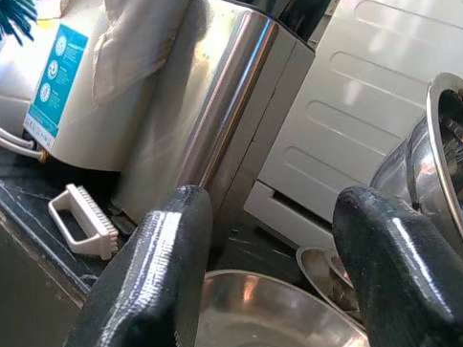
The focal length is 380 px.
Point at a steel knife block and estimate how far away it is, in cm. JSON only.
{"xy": [226, 101], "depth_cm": 33.4}
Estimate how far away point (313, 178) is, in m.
0.595
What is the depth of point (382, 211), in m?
0.077
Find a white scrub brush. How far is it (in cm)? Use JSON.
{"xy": [87, 220], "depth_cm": 30.9}
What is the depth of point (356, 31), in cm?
56.8
